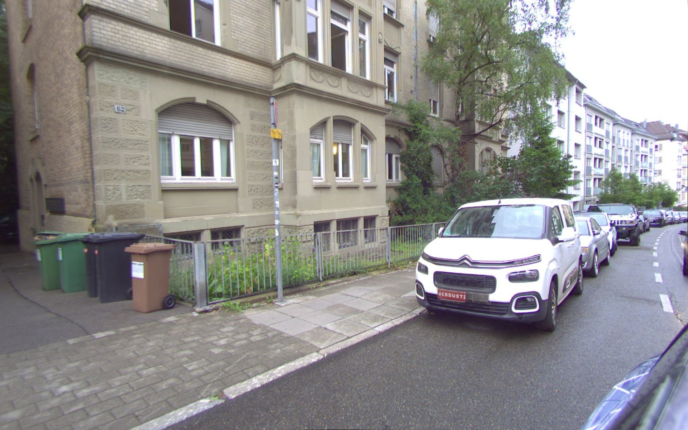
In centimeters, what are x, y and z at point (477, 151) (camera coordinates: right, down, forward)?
(732, -305, 1887)

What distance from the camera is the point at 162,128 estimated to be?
813 centimetres

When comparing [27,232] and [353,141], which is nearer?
[353,141]

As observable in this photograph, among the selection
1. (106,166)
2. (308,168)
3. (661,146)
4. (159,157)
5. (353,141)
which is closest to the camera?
(106,166)

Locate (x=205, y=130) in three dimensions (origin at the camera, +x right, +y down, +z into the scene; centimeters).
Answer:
(-336, -194, 894)

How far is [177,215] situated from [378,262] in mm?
5383

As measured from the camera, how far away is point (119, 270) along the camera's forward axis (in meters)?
5.66

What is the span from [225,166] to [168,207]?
1.97 meters

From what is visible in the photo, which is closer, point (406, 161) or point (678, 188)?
point (406, 161)

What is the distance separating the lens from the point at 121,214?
7.33 meters

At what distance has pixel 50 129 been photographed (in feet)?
33.0

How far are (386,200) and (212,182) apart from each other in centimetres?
625

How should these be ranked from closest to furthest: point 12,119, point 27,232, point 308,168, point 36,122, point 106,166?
point 106,166 < point 308,168 < point 36,122 < point 27,232 < point 12,119

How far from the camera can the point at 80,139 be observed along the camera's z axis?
26.2 ft

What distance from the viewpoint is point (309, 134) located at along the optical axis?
9.90 meters

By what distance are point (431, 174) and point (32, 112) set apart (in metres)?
16.2

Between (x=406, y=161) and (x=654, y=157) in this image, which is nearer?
(x=406, y=161)

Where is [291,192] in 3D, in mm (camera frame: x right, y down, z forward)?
(-1337, -502, 9866)

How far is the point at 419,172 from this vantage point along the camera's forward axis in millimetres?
16228

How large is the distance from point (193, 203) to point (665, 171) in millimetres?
102582

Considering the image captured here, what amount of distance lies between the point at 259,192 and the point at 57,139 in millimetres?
5534

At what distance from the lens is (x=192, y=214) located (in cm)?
861

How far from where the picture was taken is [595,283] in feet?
24.6
